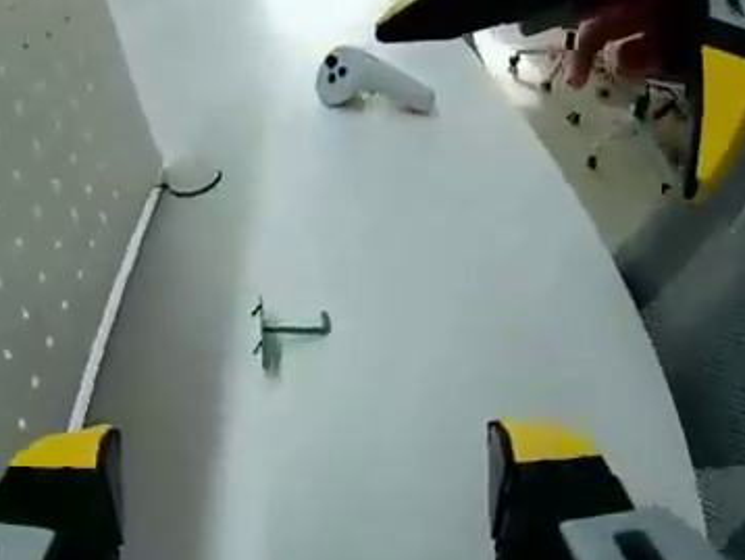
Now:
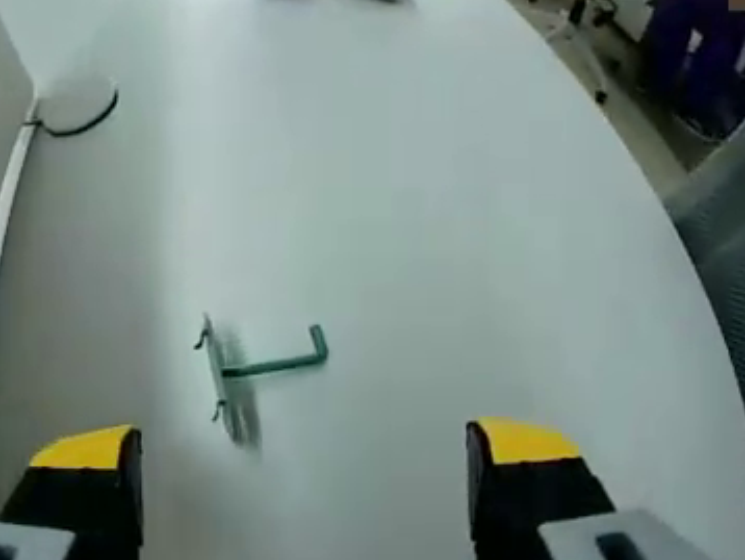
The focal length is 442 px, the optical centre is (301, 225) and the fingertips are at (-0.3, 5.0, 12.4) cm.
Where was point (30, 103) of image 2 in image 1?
[159, 169]
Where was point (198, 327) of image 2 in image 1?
[254, 308]
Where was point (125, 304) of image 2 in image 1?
[213, 306]
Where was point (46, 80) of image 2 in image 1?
[171, 154]
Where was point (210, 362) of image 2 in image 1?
[258, 322]
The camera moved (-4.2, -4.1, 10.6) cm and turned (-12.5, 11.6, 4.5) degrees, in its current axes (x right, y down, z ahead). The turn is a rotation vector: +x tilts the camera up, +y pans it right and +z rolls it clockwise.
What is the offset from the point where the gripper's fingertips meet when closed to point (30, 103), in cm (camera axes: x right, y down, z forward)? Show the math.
Same point in image 1: (159, 169)
Lens distortion: too large to triangulate
Estimated depth ≈ 22.8 cm
Right of the camera ≈ -16.8 cm
Down from the camera ≈ -7.5 cm
Offset = (right, down, depth) − fingertips = (-16.8, -7.5, 22.8) − (-0.3, 5.0, 12.4) = (-16.5, -12.5, 10.4) cm
Between the fingers? no
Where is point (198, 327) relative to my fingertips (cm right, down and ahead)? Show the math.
Same point in image 1: (254, 308)
Lens distortion: small
Corrected for the turn = (254, 308) rotated by (12.5, -11.6, -4.5) degrees = (165, 219)
Parallax in y = 219 − 327 = -108 px
Pixels from centre = 219 − 225 = -6 px
Depth = (focal length × move down − pixels from centre × move ahead) ÷ parallax = (442 × (-4.1) − (-6) × 10.6) ÷ (-108) = (-1812.2 − (-63.6)) ÷ (-108) = -1748.6 ÷ (-108) = 16.2 cm
Right of the camera ≈ -3.9 cm
Down from the camera ≈ 3.9 cm
Offset = (right, down, depth) − fingertips = (-3.9, 3.9, 16.2) − (-0.3, 5.0, 12.4) = (-3.6, -1.1, 3.8) cm
Between the fingers? no
